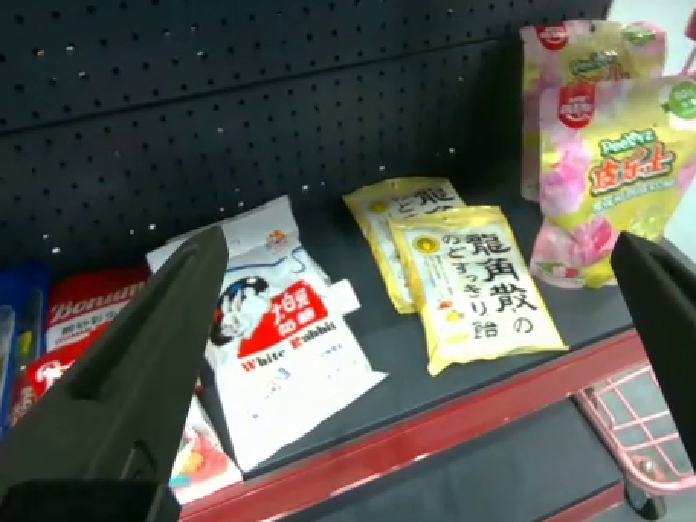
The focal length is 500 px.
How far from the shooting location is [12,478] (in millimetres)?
68

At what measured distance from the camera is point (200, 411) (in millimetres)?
407

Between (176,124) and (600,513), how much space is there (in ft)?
2.790

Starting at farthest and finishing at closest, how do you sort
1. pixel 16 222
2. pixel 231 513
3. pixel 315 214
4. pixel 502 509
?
pixel 502 509 > pixel 315 214 > pixel 16 222 > pixel 231 513

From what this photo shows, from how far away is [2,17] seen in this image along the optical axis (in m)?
0.396

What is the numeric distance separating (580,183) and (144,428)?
43.4 cm

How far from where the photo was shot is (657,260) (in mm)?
108

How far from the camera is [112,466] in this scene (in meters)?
0.074

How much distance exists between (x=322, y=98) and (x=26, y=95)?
0.838 feet

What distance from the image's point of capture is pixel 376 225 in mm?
551

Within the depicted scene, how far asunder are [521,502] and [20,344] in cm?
67.4

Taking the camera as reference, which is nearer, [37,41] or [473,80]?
[37,41]

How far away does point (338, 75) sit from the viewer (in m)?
0.508

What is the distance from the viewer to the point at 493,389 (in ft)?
1.440

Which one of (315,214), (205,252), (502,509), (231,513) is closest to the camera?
(205,252)

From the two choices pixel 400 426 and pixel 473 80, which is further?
pixel 473 80

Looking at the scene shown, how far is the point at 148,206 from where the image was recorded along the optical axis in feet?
1.754

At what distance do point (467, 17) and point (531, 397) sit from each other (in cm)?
38.6

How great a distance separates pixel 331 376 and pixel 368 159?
0.271 meters

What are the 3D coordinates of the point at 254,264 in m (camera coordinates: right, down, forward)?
(-0.086, 0.004, 0.477)

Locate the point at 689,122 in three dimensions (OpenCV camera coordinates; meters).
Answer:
(0.299, -0.121, 0.416)

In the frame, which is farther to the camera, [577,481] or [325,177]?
[577,481]

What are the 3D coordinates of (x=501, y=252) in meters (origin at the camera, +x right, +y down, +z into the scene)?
(0.162, -0.008, 0.512)
